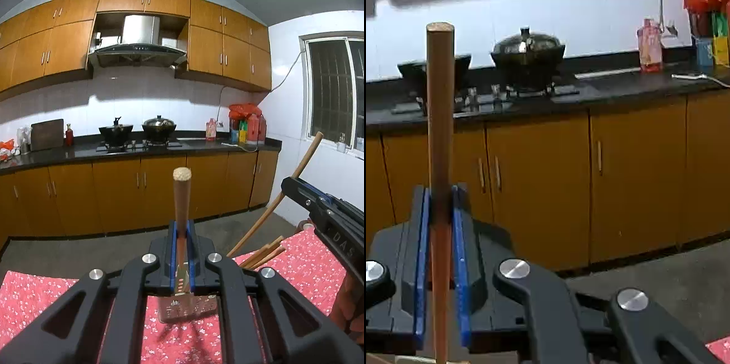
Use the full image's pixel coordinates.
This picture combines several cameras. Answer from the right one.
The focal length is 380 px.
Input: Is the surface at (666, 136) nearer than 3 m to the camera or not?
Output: Yes.
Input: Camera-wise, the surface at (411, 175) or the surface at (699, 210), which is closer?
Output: The surface at (411, 175).
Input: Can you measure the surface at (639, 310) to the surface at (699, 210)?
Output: About 1.63 m.
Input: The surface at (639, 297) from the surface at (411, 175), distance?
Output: About 1.32 m.
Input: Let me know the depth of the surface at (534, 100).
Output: About 1.33 m.
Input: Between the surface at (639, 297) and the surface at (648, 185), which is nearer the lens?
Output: The surface at (639, 297).
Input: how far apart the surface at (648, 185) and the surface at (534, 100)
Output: About 0.56 m.
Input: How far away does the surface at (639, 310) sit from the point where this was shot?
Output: About 0.08 m.
